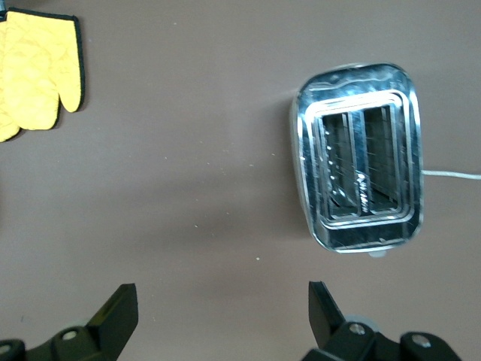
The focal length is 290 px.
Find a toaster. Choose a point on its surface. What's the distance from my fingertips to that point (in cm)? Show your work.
Where the fingertips would meet: at (223, 287), depth ≈ 16.4 cm
Toaster: at (360, 158), depth ≈ 38.5 cm
Forward = object depth − fingertip depth = 38.5 − 16.4 = 22.1 cm
Right of the fingertips ≈ 16.7 cm
Down from the fingertips ≈ -9.1 cm
Distance = √(forward² + right² + down²) = √(22.1² + 16.7² + (-9.1)²) = 29.2 cm
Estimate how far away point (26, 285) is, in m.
0.681
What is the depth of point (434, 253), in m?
0.559
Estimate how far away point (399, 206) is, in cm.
39.3
